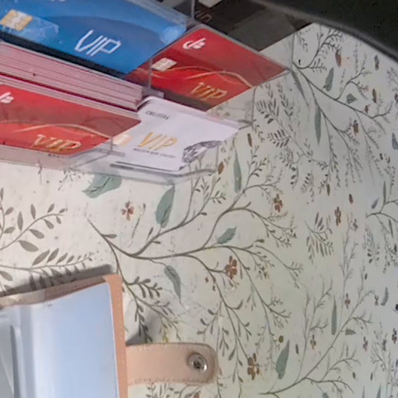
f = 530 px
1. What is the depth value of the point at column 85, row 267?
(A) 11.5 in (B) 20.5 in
(A) 11.5 in
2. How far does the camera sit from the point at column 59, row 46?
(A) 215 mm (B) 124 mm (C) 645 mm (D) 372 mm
(A) 215 mm
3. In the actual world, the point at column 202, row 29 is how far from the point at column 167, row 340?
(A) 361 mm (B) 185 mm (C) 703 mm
(B) 185 mm
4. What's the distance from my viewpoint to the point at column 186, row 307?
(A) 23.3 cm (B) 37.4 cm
(B) 37.4 cm
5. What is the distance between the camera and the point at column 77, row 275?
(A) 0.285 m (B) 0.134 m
(A) 0.285 m
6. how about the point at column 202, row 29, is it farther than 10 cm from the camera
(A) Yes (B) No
(A) Yes
